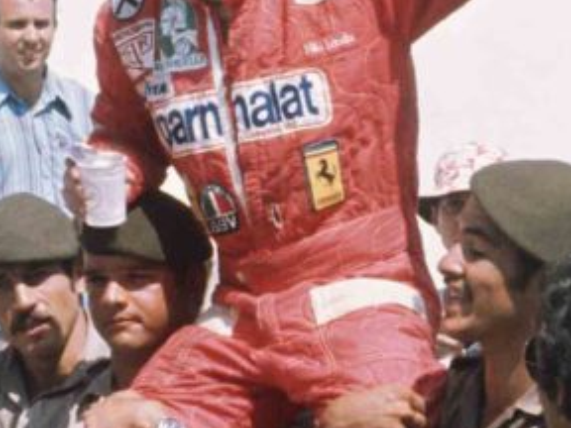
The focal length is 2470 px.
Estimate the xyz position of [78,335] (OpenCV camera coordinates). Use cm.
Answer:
(-44, 26, 528)

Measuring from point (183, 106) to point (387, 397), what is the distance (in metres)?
0.81

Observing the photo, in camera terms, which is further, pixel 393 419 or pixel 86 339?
pixel 86 339

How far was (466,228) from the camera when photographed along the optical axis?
4291 mm

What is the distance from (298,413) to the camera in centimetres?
476

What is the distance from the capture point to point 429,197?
7770 mm

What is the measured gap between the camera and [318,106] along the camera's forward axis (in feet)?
15.2

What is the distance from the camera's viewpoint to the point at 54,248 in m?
5.15

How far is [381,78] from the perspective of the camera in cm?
466

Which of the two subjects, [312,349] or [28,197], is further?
[28,197]

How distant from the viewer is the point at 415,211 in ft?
15.7

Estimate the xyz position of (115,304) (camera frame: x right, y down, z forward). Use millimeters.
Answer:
(-339, 180, 4937)

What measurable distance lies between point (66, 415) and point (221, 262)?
514 mm

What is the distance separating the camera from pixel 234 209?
186 inches

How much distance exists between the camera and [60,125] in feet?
27.8

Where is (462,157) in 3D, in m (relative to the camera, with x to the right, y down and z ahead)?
(0.56, -0.18, 7.76)

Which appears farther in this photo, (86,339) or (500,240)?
(86,339)

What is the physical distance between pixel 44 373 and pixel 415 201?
0.98 m

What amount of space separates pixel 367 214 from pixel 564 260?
839 millimetres

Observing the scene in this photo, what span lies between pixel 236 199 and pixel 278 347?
1.06ft

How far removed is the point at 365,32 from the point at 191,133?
0.40 meters
